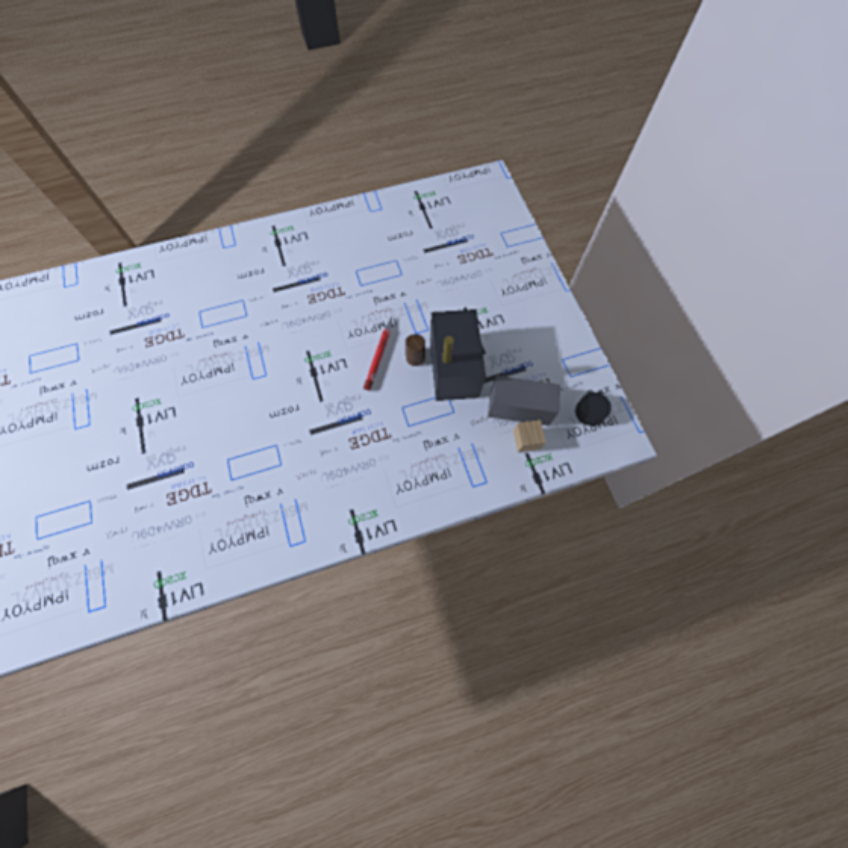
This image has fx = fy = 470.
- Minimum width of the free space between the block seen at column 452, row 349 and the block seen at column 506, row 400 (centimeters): 1.4
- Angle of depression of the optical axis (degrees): 69
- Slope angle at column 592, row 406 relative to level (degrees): 0
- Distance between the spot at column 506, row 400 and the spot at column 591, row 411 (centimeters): 12.3
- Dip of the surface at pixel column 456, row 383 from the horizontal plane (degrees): 89
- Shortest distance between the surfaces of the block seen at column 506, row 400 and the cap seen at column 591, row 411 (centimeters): 3.4
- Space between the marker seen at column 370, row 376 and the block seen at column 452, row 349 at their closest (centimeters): 5.9
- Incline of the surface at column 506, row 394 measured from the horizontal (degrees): 0
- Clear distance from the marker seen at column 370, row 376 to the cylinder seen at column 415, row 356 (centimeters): 3.2
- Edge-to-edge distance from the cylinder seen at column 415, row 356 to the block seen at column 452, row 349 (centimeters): 0.9
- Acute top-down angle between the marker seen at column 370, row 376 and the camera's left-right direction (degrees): 75
